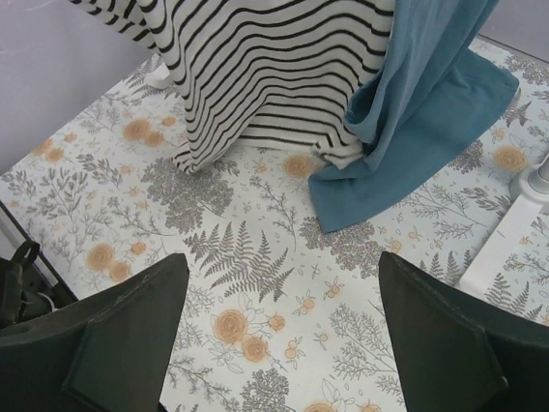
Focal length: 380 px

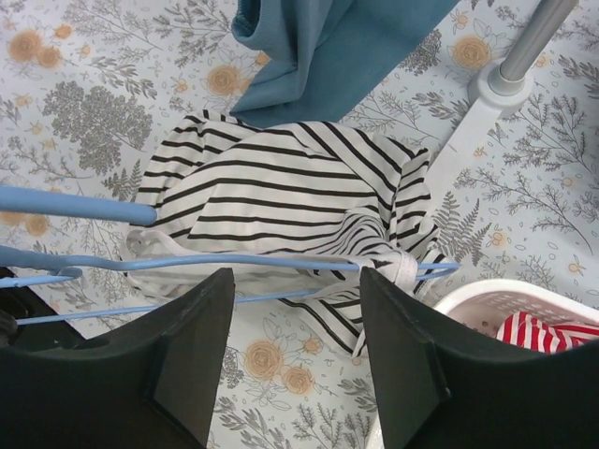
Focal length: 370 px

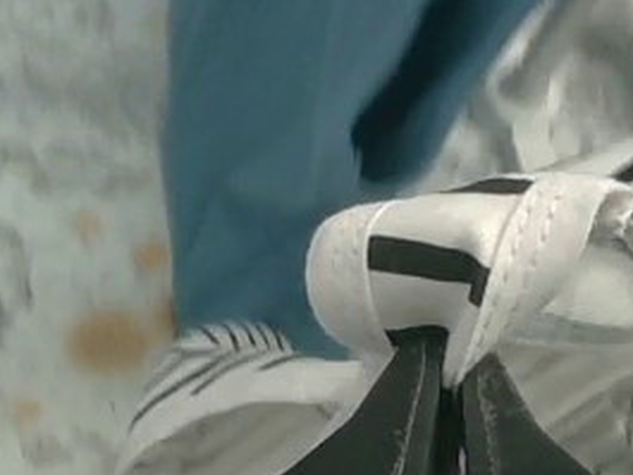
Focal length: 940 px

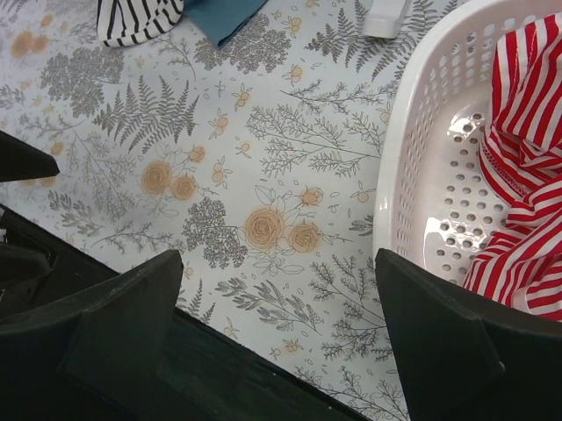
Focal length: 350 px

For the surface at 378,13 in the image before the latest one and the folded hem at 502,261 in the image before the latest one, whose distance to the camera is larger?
the surface at 378,13 in the image before the latest one
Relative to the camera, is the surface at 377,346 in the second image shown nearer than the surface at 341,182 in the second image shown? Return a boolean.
true
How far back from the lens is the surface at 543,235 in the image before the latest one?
approximately 14 cm
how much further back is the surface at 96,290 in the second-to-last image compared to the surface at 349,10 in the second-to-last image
approximately 13 cm
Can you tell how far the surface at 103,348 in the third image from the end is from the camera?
approximately 7 cm
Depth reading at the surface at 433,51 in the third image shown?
approximately 34 cm
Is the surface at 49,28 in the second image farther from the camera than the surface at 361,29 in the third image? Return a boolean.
true
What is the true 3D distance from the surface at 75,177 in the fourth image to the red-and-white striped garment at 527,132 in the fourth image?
approximately 47 cm
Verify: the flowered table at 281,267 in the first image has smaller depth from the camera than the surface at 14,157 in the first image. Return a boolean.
true
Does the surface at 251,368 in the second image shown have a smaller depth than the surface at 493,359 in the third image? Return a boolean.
false
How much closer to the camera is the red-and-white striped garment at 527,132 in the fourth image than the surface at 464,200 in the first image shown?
26 cm
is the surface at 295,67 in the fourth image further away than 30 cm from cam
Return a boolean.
true
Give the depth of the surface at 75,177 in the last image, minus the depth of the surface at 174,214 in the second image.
6 cm
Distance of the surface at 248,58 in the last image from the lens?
approximately 38 cm
